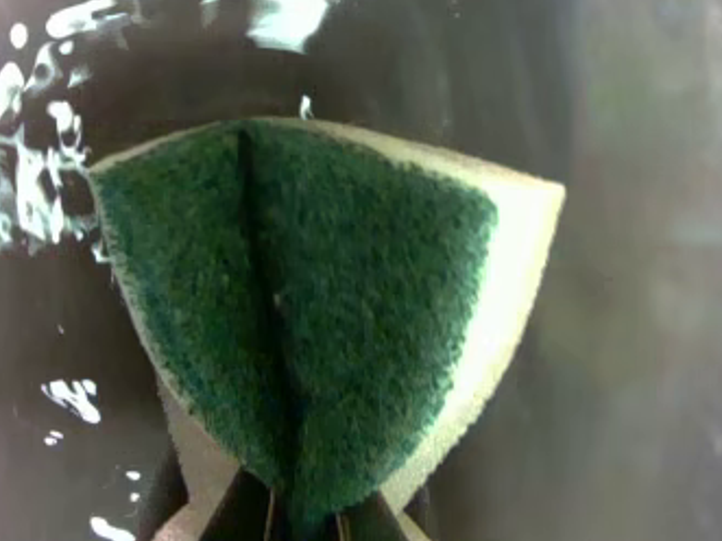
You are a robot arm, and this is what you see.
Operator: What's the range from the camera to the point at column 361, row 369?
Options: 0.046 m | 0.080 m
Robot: 0.080 m
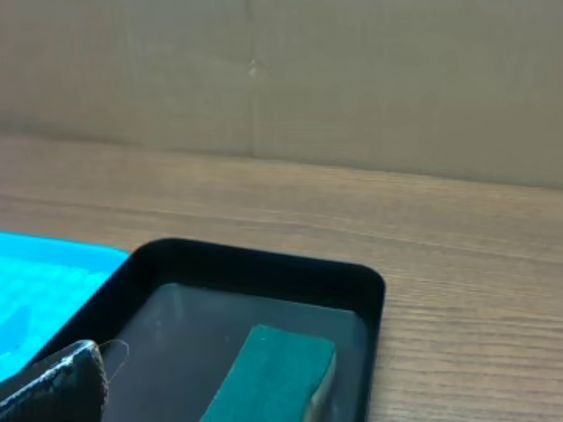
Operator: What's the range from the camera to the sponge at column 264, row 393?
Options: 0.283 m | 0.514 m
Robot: 0.283 m
